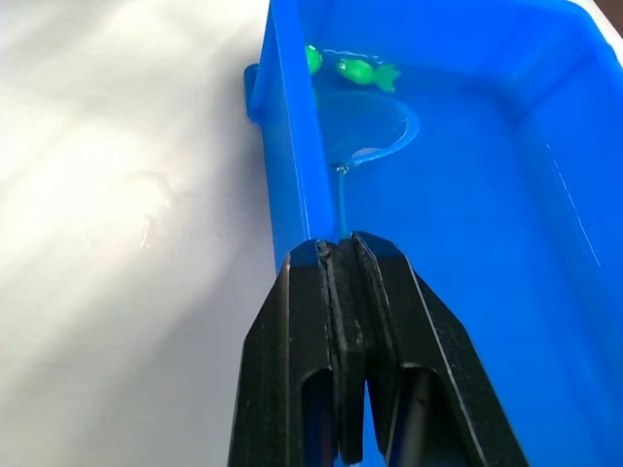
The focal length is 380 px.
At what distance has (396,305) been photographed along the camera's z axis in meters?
0.064

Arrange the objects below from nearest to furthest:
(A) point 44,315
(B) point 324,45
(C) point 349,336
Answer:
1. (C) point 349,336
2. (A) point 44,315
3. (B) point 324,45

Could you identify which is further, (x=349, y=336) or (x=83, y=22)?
(x=83, y=22)

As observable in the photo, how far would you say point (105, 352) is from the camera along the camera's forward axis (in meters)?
0.159

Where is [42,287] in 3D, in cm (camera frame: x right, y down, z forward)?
(-11.7, 2.5, 16.5)

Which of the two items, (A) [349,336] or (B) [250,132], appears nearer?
(A) [349,336]

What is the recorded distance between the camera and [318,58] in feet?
0.739

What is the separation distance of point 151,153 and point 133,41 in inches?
3.56

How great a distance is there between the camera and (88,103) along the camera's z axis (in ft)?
0.704

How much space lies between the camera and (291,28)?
0.148 m

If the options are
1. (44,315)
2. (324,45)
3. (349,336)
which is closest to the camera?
(349,336)

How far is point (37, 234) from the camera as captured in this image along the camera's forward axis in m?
0.175

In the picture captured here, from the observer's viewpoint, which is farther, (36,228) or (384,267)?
(36,228)

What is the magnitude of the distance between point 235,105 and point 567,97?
210 mm

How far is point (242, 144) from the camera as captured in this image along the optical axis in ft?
0.737

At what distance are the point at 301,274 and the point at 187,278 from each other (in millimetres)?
126

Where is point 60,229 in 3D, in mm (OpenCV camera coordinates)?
(-118, -1, 179)

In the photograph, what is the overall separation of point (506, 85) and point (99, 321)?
292 millimetres

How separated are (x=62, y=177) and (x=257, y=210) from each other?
0.099 meters

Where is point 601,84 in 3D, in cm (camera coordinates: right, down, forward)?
(17.1, -8.6, 22.1)

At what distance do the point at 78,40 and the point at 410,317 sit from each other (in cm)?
26.8

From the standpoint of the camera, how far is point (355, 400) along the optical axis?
62 mm

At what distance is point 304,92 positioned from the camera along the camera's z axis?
13.3cm
